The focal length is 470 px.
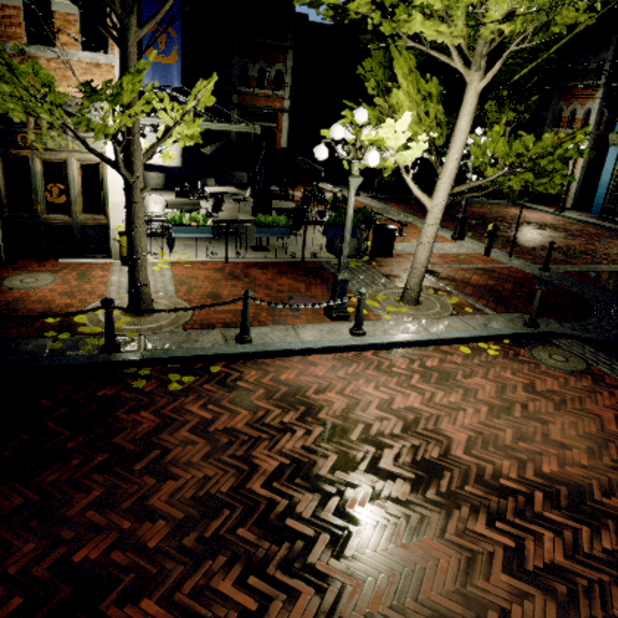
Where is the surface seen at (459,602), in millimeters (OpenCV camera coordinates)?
(1220, 2382, 3986)

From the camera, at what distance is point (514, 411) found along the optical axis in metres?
6.74

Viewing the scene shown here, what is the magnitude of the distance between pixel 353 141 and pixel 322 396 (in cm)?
477

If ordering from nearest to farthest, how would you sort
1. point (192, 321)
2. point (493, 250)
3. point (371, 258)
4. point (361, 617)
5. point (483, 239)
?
1. point (361, 617)
2. point (192, 321)
3. point (371, 258)
4. point (493, 250)
5. point (483, 239)

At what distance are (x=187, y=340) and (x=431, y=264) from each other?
799cm

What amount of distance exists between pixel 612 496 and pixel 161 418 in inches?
205

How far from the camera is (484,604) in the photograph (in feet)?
13.1

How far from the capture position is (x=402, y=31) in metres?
7.35

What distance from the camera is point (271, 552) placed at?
423 cm

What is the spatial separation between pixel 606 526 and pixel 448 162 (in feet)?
19.9

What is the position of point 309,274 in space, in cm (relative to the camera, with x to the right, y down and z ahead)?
(0, -84, 1125)

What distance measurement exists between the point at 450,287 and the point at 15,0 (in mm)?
10655

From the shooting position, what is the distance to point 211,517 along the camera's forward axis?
4509 millimetres

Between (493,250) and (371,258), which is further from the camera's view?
(493,250)

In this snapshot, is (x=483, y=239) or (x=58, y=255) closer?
(x=58, y=255)

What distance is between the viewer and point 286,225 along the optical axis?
1140 cm

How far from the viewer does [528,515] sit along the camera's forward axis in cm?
495

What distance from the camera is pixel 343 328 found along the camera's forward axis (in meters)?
8.44

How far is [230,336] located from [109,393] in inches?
84.9

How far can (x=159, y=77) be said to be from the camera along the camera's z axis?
31.7ft

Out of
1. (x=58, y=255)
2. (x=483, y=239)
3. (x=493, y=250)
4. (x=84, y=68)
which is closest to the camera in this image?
(x=84, y=68)

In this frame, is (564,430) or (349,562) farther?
(564,430)

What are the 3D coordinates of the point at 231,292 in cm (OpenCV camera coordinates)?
(-161, -36, 968)
